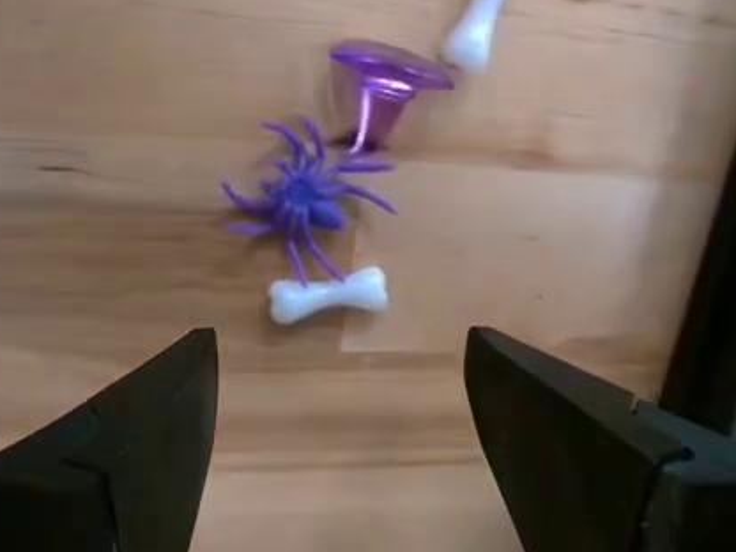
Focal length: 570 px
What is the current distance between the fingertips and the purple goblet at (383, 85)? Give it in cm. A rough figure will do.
~5 cm
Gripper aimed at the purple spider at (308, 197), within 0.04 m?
yep
